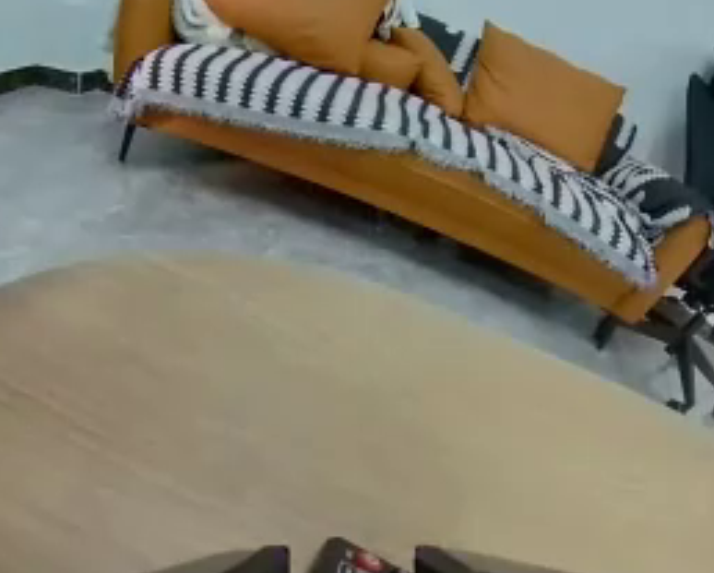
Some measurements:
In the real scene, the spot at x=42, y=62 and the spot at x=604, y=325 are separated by 8.4 feet, point to point.
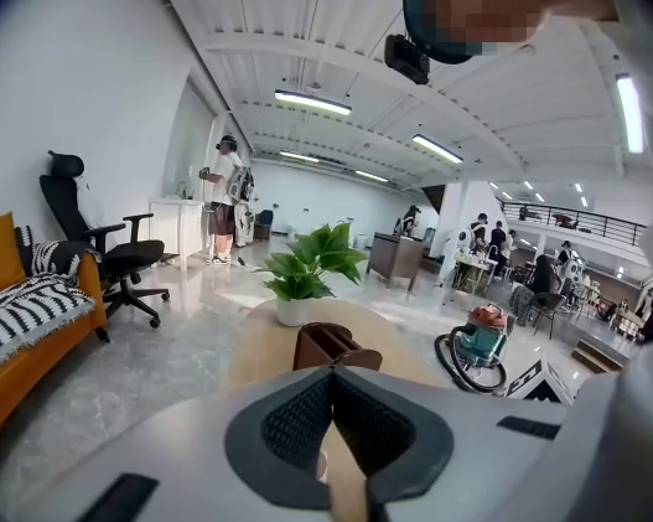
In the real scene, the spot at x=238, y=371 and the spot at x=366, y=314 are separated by 1.6 feet, point to point.
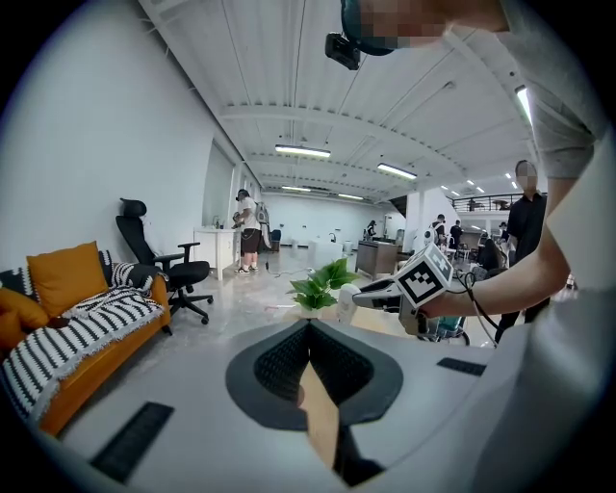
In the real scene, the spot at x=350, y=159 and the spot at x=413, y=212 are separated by 10.2 feet, point to point.
